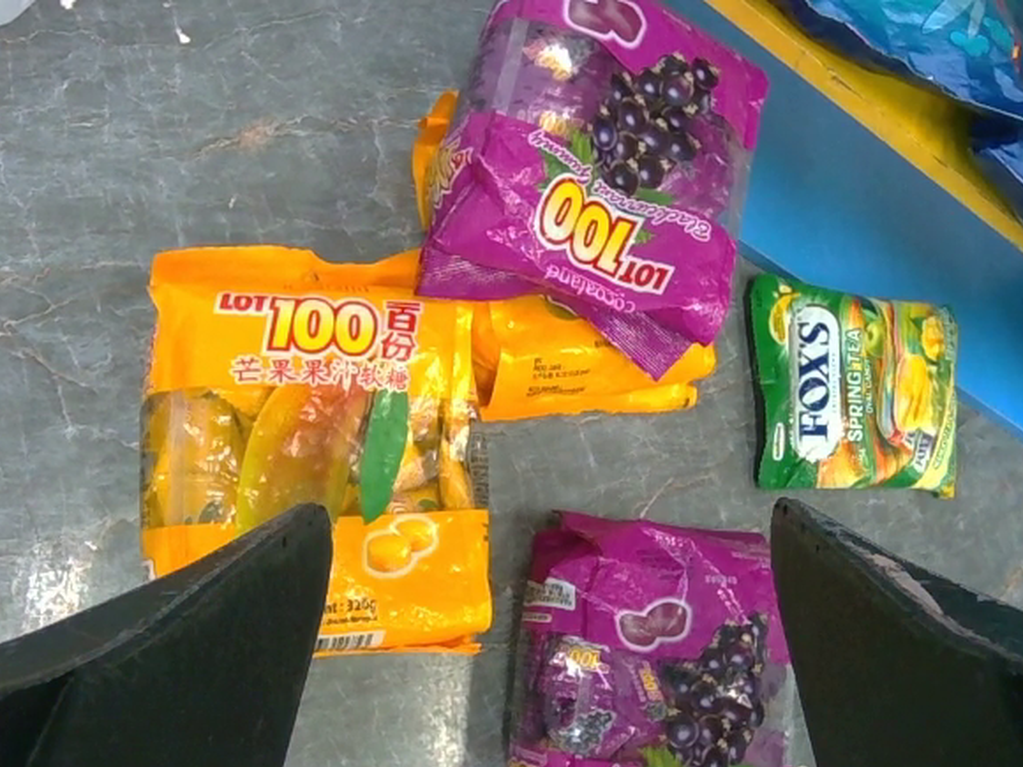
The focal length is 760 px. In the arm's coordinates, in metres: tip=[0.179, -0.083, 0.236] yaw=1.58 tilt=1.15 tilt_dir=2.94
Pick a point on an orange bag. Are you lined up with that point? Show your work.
Orange bag: pixel (309, 387)
Where the gripper would land if lowered straight down: (373, 560)
Offset right in the image ≈ -0.029 m
Offset up in the image ≈ 0.065 m
Image right, in the arm's axes = (cos(yaw), sin(yaw)) = (cos(1.58), sin(1.58)) = (-0.009, 1.000)
Image up, in the arm's axes = (-sin(yaw), cos(yaw)) = (-1.000, -0.009)
Move = offset right × image right + offset up × image up = -0.029 × (-0.009, 1.000) + 0.065 × (-1.000, -0.009) = (-0.065, -0.030) m
Goal = tip + move = (0.179, -0.083) + (-0.065, -0.030) = (0.114, -0.113) m
Length of the move = √((-0.065)² + (-0.030)²) = 0.072 m
Lined up (within 0.02 m)? 0.072 ≥ 0.02, so no
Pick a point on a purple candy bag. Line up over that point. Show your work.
Purple candy bag: pixel (604, 124)
Where the gripper would land if lowered straight down: (373, 560)
Offset right in the image ≈ 0.076 m
Offset up in the image ≈ 0.177 m
Image right, in the arm's axes = (cos(yaw), sin(yaw)) = (cos(1.58), sin(1.58)) = (-0.009, 1.000)
Image up, in the arm's axes = (-sin(yaw), cos(yaw)) = (-1.000, -0.009)
Move = offset right × image right + offset up × image up = 0.076 × (-0.009, 1.000) + 0.177 × (-1.000, -0.009) = (-0.178, 0.074) m
Goal = tip + move = (0.179, -0.083) + (-0.178, 0.074) = (0.001, -0.009) m
Length of the move = √((-0.178)² + 0.074²) = 0.193 m
Lined up already (within 0.02 m)? 0.193 ≥ 0.02, so no
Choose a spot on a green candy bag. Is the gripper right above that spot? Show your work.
Green candy bag: pixel (854, 353)
Where the gripper would land if lowered straight down: (373, 560)
Offset right in the image ≈ 0.305 m
Offset up in the image ≈ 0.136 m
Image right, in the arm's axes = (cos(yaw), sin(yaw)) = (cos(1.58), sin(1.58)) = (-0.009, 1.000)
Image up, in the arm's axes = (-sin(yaw), cos(yaw)) = (-1.000, -0.009)
Move = offset right × image right + offset up × image up = 0.305 × (-0.009, 1.000) + 0.136 × (-1.000, -0.009) = (-0.139, 0.304) m
Goal = tip + move = (0.179, -0.083) + (-0.139, 0.304) = (0.040, 0.221) m
Length of the move = √((-0.139)² + 0.304²) = 0.334 m
Lined up (within 0.02 m)? 0.334 ≥ 0.02, so no
